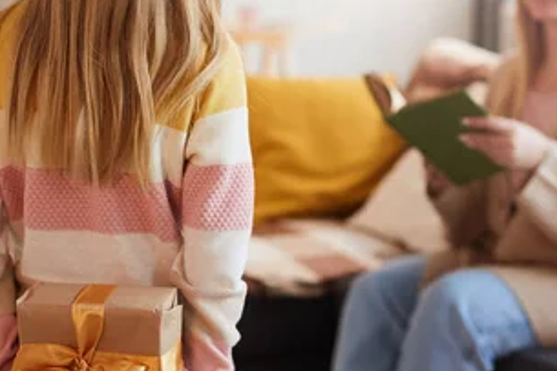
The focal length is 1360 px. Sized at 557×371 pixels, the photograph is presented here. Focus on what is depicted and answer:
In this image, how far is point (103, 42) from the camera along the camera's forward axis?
1344 mm

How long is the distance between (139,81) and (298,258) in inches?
62.2

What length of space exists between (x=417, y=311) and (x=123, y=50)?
1.13 meters

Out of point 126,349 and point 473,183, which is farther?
point 473,183

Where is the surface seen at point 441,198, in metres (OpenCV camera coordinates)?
(0.30, 0.02, 2.48)

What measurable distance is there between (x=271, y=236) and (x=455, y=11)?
4528 millimetres

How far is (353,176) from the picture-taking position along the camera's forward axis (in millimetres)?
3255

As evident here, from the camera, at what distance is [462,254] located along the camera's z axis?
2516mm

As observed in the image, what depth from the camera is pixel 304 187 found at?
10.5 feet

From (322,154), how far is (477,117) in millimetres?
1066

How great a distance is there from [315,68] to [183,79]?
6155 mm

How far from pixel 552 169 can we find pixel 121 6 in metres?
1.09

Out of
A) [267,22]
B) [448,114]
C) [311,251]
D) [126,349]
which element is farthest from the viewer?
[267,22]

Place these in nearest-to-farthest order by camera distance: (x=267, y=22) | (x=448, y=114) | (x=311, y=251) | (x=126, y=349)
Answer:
1. (x=126, y=349)
2. (x=448, y=114)
3. (x=311, y=251)
4. (x=267, y=22)

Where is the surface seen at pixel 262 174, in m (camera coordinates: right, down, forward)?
(-0.04, -0.03, 3.18)

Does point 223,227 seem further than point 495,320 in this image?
No

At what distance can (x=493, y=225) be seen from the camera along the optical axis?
2478mm

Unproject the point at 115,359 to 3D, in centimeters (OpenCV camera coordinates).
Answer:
(-16, 17, 133)

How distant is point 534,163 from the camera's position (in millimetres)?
2222

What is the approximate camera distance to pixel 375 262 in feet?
9.51

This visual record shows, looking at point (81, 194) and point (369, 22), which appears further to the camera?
point (369, 22)

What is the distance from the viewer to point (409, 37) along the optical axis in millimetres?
7395

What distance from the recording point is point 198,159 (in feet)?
4.43
